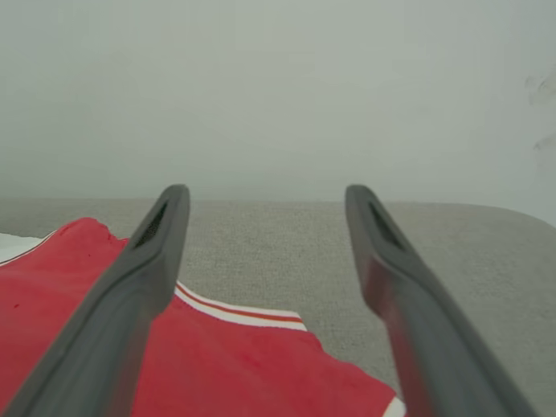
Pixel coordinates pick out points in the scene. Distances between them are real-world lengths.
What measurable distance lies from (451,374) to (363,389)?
185 mm

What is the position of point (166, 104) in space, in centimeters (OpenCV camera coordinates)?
(-16.1, -15.0, 55.3)

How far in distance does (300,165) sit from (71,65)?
35.9 cm

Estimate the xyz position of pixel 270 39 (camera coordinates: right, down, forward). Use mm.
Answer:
(-10, -228, 514)

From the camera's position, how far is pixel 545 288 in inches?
13.42

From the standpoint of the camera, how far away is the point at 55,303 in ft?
0.773

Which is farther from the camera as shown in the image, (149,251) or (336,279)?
(336,279)

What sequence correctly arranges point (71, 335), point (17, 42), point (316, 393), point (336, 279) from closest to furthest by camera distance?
1. point (71, 335)
2. point (316, 393)
3. point (336, 279)
4. point (17, 42)

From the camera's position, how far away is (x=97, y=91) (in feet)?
1.776

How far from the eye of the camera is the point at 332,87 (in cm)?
54.8

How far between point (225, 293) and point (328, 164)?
1.134 ft

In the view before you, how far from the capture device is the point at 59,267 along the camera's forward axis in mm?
280

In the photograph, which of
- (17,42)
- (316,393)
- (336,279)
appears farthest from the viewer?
(17,42)

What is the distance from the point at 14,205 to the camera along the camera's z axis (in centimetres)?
43.8

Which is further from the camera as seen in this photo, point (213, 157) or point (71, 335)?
point (213, 157)

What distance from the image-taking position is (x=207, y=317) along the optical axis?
0.279 meters

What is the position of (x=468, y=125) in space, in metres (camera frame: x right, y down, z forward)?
(0.280, -0.122, 0.580)

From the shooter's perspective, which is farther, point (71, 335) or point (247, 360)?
point (247, 360)

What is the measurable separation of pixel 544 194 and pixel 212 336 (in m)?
0.613

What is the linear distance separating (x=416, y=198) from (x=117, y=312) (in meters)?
0.616

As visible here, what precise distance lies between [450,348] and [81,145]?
619mm

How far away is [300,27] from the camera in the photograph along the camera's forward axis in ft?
1.668

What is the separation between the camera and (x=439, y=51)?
529mm
